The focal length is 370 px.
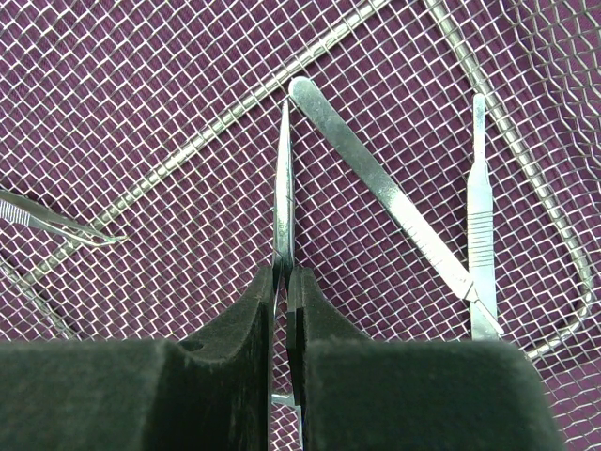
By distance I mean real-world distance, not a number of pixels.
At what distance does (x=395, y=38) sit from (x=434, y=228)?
71 millimetres

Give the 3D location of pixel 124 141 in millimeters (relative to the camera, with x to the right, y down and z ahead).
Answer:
(-71, -34, 146)

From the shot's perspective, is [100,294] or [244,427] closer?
[244,427]

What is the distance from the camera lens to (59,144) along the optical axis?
0.147 meters

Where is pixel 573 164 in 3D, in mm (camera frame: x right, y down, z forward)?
(99, -23, 133)

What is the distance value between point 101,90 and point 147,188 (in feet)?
0.132

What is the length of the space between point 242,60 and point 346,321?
99 millimetres

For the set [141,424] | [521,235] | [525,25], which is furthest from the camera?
[521,235]

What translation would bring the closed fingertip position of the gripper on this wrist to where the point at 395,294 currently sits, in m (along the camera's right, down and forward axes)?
(0.046, 0.010, 0.006)

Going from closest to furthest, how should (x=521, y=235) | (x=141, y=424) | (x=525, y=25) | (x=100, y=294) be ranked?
(x=141, y=424), (x=525, y=25), (x=521, y=235), (x=100, y=294)

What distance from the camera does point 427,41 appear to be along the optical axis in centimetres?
12.6

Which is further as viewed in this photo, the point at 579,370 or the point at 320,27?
the point at 579,370

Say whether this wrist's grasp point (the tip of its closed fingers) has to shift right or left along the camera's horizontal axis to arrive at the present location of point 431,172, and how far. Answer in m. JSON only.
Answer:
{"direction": "right", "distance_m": 0.056}

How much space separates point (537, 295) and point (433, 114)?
0.283 feet

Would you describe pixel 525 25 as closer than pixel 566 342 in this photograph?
Yes

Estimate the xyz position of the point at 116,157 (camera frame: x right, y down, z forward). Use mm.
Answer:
(-75, -28, 148)

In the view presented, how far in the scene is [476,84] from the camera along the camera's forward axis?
0.129m

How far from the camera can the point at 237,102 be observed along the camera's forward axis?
0.137 metres

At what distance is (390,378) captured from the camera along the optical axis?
0.032m

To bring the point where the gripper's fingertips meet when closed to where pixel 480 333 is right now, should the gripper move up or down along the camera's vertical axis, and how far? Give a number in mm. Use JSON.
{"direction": "down", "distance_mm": 27}

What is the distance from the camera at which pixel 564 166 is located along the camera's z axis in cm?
13.5

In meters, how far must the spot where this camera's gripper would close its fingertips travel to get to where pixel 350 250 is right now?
0.028

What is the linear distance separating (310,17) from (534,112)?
0.086 meters

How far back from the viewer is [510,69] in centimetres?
12.7

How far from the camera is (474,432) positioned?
1.16 inches

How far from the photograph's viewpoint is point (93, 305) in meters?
0.171

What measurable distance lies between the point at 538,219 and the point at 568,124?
3.5 centimetres
